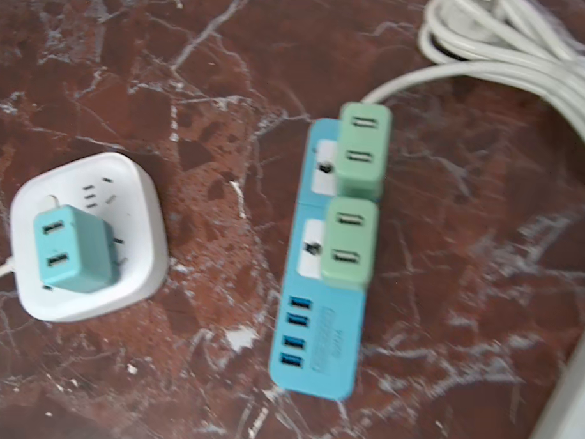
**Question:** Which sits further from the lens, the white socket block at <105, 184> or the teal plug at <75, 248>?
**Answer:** The white socket block.

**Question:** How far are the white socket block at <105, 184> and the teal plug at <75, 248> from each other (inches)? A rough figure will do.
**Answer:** 3in.

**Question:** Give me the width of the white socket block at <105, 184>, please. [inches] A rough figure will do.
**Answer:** 4in.

